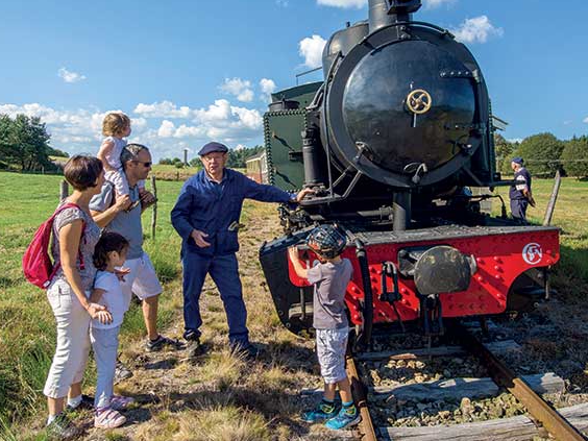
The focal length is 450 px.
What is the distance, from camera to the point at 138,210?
392cm

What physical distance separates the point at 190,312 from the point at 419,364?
205 cm

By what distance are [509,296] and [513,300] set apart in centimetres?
7

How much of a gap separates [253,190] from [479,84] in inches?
86.9

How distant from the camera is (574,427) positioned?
2890 millimetres

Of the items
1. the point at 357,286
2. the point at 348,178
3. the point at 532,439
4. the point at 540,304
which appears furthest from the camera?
the point at 540,304

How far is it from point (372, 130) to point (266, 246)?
50.5 inches

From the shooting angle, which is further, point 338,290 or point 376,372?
point 376,372

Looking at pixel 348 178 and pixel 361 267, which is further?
pixel 348 178

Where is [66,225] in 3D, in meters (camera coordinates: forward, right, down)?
(2.74, -1.37, 0.03)

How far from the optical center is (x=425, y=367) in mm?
3833

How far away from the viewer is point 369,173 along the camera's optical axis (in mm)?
3689

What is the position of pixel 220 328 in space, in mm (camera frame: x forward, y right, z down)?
(4887, -778, 1144)

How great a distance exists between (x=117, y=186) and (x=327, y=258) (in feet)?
6.03

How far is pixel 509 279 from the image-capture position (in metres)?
3.48

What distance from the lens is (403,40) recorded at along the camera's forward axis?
3.68m

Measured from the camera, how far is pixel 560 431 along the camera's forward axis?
2741mm

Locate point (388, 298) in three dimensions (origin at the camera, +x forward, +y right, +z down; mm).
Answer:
(3351, 701, 574)

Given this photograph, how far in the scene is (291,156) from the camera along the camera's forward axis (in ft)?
17.1

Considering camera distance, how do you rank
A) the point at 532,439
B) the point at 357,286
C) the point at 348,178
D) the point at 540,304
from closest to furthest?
1. the point at 532,439
2. the point at 357,286
3. the point at 348,178
4. the point at 540,304

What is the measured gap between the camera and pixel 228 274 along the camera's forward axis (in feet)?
13.2

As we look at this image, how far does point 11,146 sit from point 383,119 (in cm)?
5808

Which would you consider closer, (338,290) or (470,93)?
(338,290)
